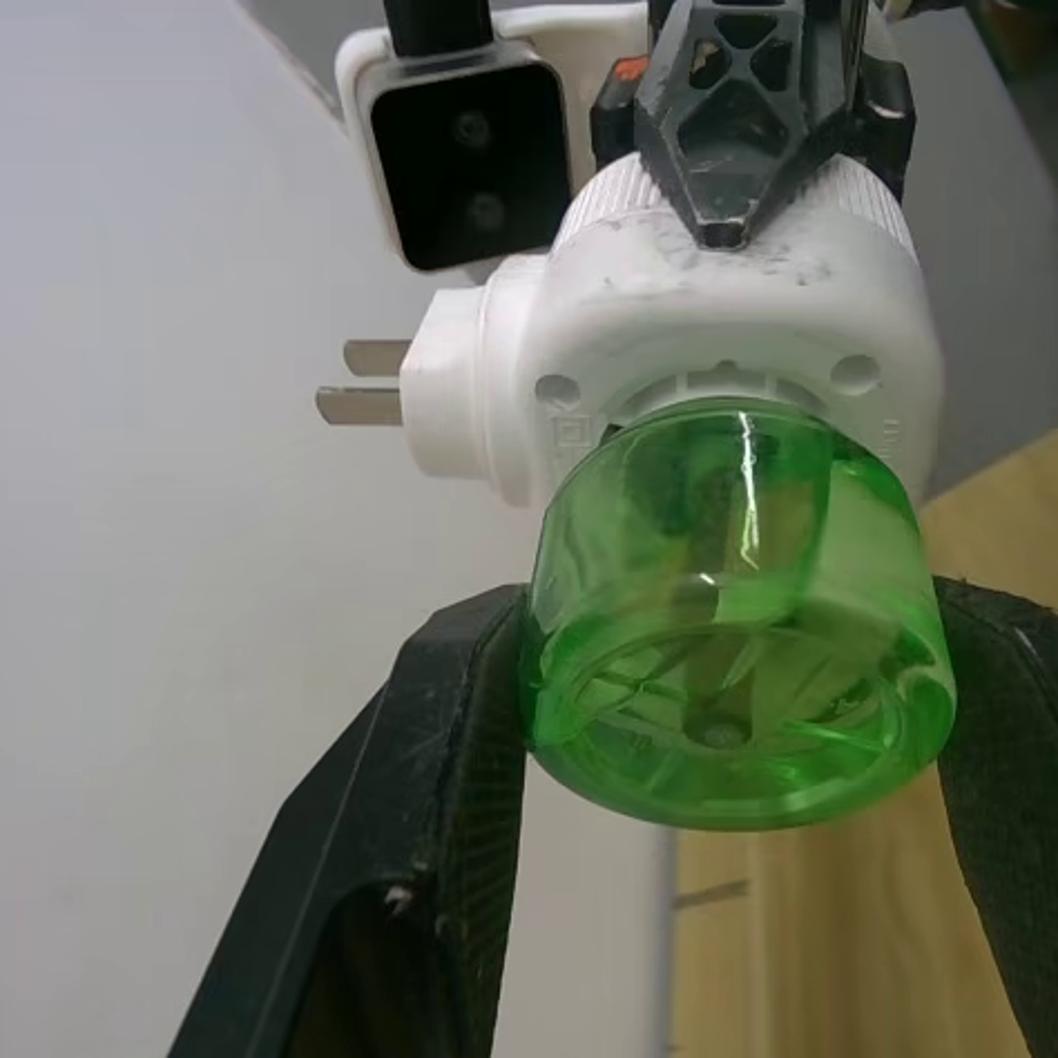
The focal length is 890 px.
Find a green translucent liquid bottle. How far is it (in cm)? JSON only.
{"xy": [737, 664], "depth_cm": 8.1}
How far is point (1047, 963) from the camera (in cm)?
6.8
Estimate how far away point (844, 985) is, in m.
0.40
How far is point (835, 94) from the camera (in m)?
0.11
